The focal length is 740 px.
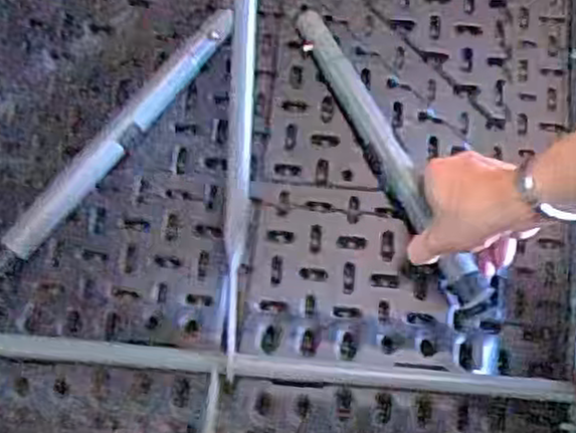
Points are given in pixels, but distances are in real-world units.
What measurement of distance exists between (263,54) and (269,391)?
11.68 inches

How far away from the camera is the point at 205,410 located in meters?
0.569

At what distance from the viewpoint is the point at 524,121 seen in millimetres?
642

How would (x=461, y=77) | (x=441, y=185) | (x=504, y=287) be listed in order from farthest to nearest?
(x=461, y=77), (x=504, y=287), (x=441, y=185)

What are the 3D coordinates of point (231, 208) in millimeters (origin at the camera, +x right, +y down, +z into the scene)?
(-47, -6, 628)

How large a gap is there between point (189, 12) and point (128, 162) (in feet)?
0.497

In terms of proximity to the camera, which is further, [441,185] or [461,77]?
[461,77]

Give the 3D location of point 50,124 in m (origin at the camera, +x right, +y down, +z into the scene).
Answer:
(-0.205, -0.079, 0.663)

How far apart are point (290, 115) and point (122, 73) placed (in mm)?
154

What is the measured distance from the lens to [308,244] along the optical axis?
2.010 ft

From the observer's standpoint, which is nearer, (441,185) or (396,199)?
(441,185)

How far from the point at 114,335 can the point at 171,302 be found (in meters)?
0.051

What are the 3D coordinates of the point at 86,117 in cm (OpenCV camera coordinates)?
(-17.4, -8.6, 66.2)

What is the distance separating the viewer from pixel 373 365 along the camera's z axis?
557mm

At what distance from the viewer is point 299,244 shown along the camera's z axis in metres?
0.613

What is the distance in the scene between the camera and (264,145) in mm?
646

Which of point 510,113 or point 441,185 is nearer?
point 441,185

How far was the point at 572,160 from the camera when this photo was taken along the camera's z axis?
440 mm

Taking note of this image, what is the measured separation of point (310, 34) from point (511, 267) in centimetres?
27.2

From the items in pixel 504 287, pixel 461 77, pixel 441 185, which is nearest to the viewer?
pixel 441 185

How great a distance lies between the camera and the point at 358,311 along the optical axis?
591 millimetres

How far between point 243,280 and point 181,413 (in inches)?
4.57

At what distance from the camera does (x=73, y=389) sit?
57.7 cm
